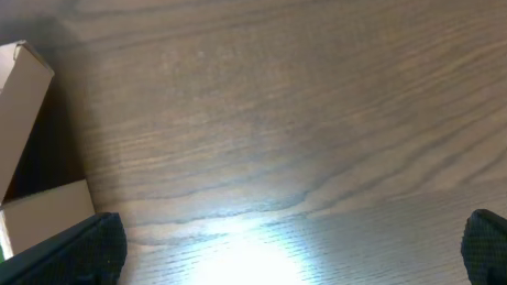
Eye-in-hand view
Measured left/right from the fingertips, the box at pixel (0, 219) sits 204 millimeters left.
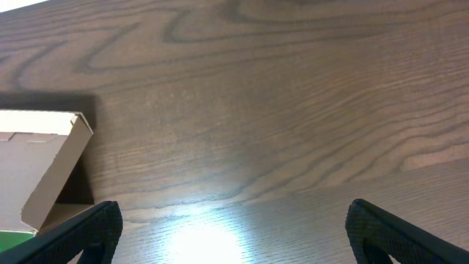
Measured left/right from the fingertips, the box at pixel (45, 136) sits 263 millimeters left.
